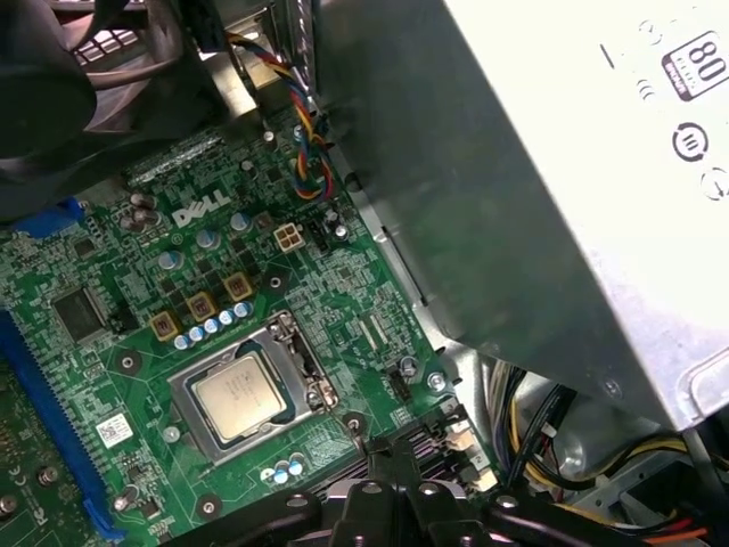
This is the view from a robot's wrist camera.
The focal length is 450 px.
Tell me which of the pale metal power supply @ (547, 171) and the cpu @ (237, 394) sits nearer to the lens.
pale metal power supply
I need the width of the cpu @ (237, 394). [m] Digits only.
0.032
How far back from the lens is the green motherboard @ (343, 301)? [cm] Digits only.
21.1
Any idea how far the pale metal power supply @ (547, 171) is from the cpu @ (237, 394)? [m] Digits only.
0.169
